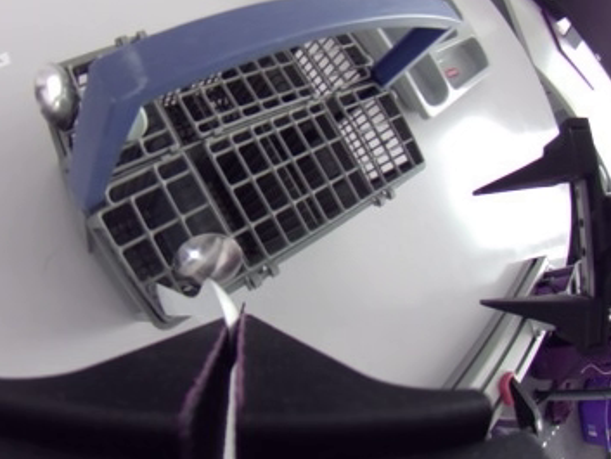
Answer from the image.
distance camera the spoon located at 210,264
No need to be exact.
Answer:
Roughly 161 mm.
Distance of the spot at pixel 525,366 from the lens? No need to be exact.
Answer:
It's roughly 436 mm from the lens.
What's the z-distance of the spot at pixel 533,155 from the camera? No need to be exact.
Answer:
653 mm.
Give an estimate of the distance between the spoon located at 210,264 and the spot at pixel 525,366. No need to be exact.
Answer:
That's roughly 462 mm.
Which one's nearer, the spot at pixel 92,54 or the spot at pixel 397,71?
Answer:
I'd say the spot at pixel 92,54.
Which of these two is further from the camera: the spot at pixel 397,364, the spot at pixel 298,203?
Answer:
It would be the spot at pixel 397,364.
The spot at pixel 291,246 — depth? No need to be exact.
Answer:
It's roughly 204 mm from the lens.
